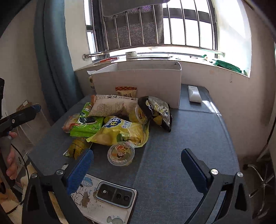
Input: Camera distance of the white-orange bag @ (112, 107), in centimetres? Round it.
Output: 26 centimetres from the camera.
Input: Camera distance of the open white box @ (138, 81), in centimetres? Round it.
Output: 29 centimetres from the camera.
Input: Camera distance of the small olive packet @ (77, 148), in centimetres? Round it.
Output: 18 centimetres from the camera.
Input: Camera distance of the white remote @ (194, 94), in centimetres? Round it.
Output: 33 centimetres from the camera.
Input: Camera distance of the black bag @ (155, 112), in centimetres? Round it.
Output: 24 centimetres from the camera.
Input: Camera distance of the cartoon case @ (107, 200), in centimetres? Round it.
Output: 12 centimetres from the camera.
